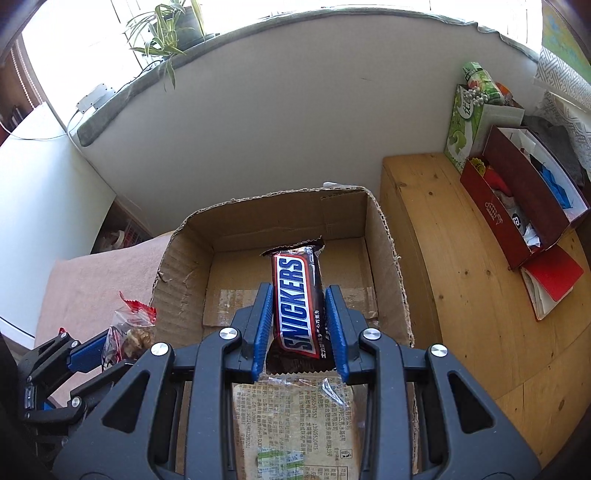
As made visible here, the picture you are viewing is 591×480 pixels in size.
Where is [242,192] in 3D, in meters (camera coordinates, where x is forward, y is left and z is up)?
(0.722, 0.178, 0.134)

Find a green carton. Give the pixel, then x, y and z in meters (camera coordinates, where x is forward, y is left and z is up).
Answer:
(465,122), at (0.421, -0.443, 0.291)

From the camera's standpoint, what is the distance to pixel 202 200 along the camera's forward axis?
73.9cm

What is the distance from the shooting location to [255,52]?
14.67 inches

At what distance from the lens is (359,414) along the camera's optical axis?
9.3 cm

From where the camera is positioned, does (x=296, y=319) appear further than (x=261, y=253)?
No

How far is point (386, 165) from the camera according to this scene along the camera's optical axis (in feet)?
2.034

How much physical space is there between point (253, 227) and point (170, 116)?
49.5 cm

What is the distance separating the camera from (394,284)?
0.123m

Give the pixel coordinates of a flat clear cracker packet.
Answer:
(291, 425)

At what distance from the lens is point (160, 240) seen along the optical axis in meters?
0.278

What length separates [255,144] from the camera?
57.6 cm

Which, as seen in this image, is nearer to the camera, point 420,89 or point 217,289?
point 217,289

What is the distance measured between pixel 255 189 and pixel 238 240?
1.733ft

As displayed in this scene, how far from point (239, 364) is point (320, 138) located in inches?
23.31

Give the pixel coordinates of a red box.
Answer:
(517, 207)

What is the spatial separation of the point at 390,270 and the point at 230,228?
0.464 ft

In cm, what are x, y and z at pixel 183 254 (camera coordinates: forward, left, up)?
(18.9, 10.3, -1.9)

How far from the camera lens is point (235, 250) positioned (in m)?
0.225

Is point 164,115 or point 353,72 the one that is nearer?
point 353,72

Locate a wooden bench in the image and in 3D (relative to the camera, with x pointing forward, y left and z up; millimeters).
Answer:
(462, 295), at (364, -339, -129)
